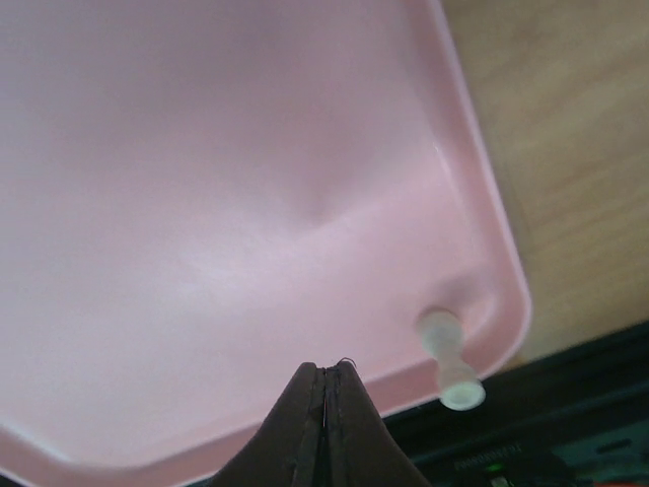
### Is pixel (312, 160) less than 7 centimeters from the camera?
nope

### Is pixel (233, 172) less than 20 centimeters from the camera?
yep

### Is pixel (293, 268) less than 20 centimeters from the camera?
yep

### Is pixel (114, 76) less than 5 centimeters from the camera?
nope

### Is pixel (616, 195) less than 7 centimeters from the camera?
nope

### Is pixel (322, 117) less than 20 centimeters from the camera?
yep

